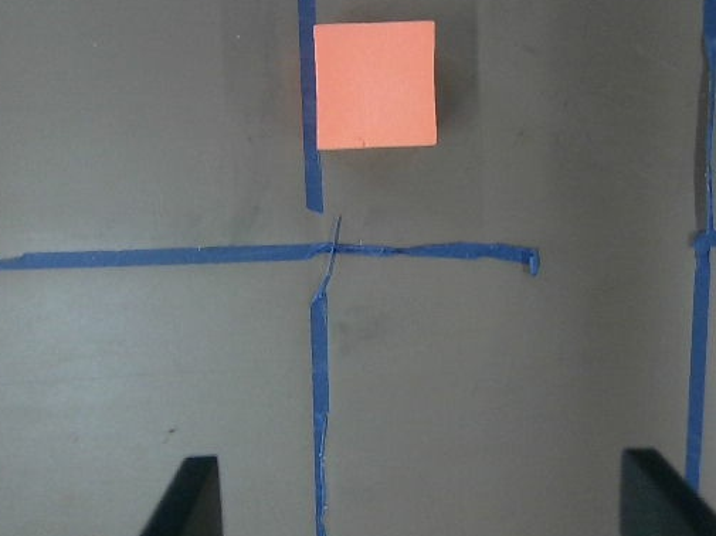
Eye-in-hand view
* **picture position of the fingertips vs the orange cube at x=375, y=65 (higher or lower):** Lower.
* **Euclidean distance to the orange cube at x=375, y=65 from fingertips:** 21.6 centimeters.
